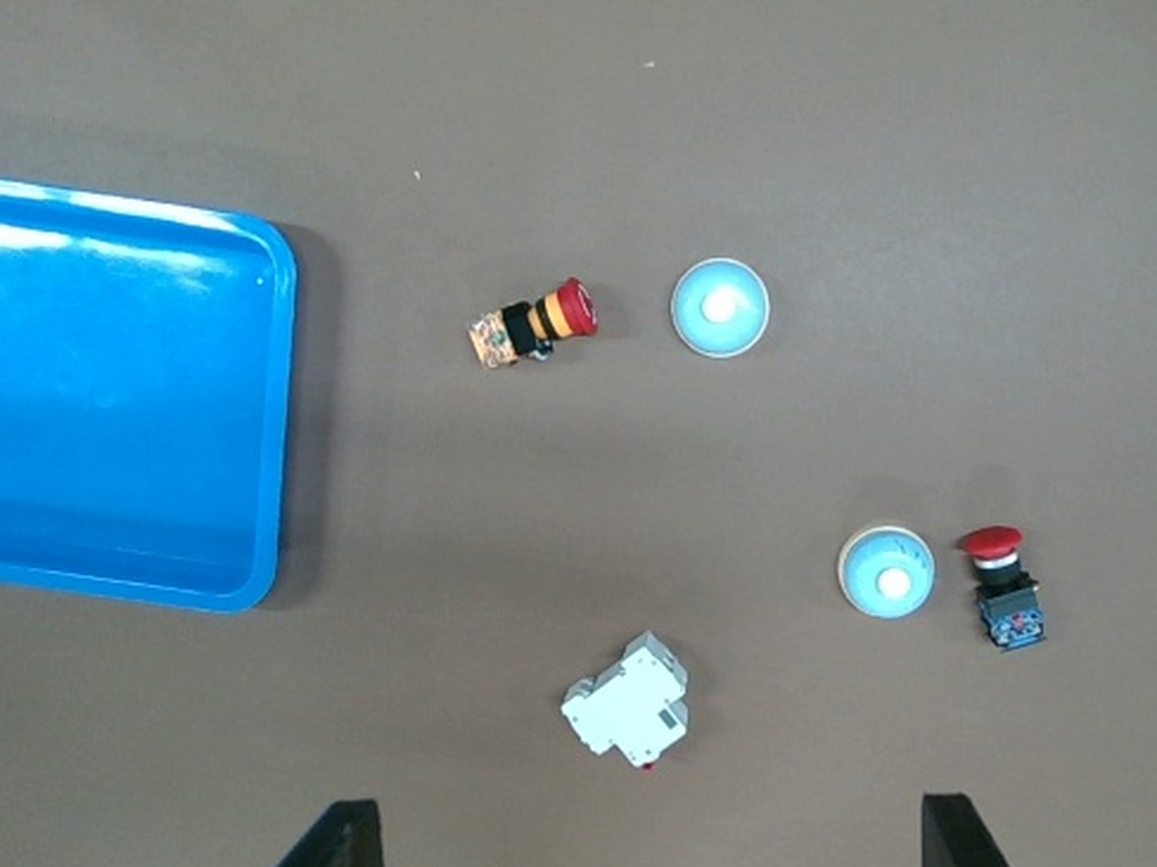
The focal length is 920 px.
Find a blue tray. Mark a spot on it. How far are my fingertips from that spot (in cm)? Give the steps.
Where the fingertips would meet: pixel (651, 813), depth: about 16.4 cm
Blue tray: pixel (119, 328), depth: about 61.4 cm
Ahead = object depth - fingertip depth = 61.4 - 16.4 = 45.0 cm
Right of the fingertips: about -38.9 cm
Down from the fingertips: about -16.2 cm
Total distance = sqrt(ahead^2 + right^2 + down^2) = sqrt(45.0^2 + (-38.9)^2 + (-16.2)^2) = 61.6 cm
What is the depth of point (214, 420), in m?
0.623
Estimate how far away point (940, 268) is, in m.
0.602
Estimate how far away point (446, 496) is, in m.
0.630
